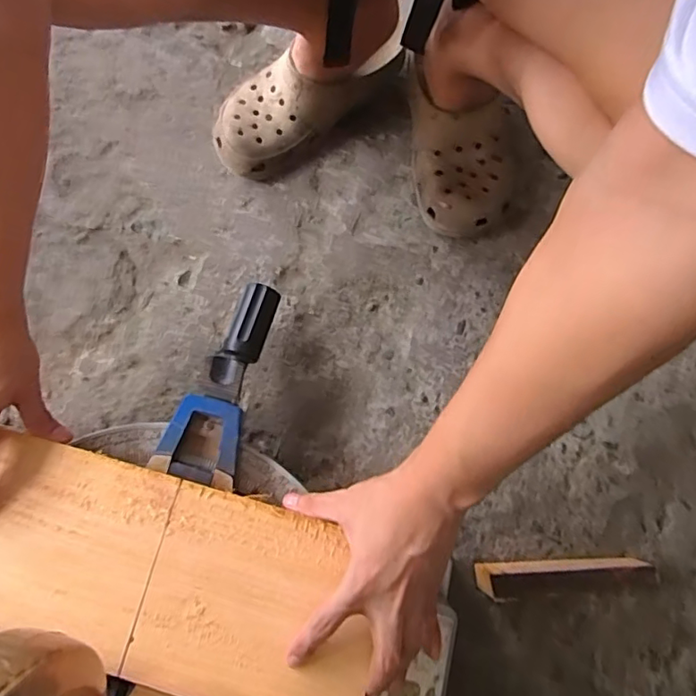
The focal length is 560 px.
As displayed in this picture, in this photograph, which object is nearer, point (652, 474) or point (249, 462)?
point (249, 462)

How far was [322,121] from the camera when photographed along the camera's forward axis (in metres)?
0.625

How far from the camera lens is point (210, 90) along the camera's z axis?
0.654 metres

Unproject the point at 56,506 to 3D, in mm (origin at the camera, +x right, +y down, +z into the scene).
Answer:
(-235, 127, 440)

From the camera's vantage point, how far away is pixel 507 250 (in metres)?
0.634

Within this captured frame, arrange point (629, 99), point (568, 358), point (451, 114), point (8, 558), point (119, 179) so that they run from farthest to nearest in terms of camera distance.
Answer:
point (119, 179) → point (451, 114) → point (8, 558) → point (629, 99) → point (568, 358)

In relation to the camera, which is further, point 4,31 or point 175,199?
point 175,199

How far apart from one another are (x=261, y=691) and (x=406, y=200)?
19.07 inches

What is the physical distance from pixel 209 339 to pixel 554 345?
1.309 feet

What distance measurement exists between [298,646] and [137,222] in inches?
18.01

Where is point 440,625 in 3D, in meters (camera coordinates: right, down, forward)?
(0.070, 0.214, 0.455)

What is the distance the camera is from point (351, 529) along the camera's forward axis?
1.391ft

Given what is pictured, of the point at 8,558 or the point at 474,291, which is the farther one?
the point at 474,291

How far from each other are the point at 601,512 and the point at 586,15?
0.435m

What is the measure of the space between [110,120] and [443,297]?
0.448 metres

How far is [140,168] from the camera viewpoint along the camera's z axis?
0.624 metres

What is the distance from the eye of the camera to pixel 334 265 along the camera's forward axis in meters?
0.604

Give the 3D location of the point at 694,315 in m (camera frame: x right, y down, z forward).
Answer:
(0.133, -0.013, 0.227)

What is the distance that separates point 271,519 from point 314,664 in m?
0.106

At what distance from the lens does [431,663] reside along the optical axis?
1.485 ft

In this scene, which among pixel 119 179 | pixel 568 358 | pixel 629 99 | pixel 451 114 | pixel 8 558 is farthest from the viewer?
pixel 119 179

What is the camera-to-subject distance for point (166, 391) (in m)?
0.570

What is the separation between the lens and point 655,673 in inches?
21.50
